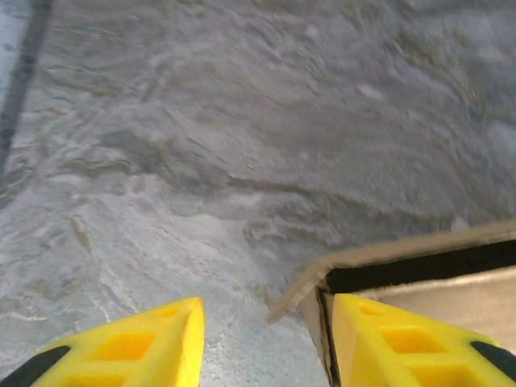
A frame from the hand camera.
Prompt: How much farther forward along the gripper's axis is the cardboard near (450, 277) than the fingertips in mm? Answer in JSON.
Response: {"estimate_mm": 58}

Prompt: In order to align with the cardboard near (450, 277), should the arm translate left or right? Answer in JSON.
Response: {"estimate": "right"}

